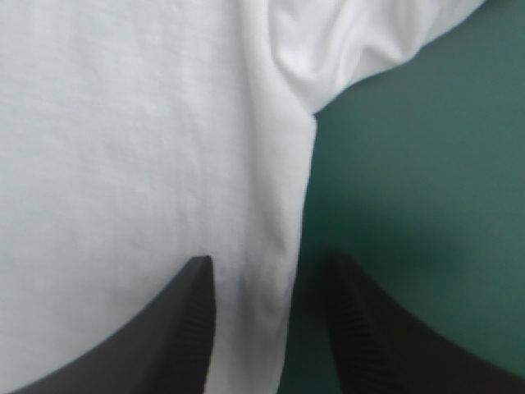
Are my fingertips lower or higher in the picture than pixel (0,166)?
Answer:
Lower.
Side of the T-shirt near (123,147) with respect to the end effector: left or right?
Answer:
Left.
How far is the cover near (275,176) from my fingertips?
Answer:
0.033 m.
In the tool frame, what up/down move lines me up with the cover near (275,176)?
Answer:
Up 0.032 m.
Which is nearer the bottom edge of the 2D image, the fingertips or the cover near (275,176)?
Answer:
The fingertips.
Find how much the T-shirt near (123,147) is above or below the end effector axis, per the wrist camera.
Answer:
Up 0.040 m.
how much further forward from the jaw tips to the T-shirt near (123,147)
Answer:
0.010 m.
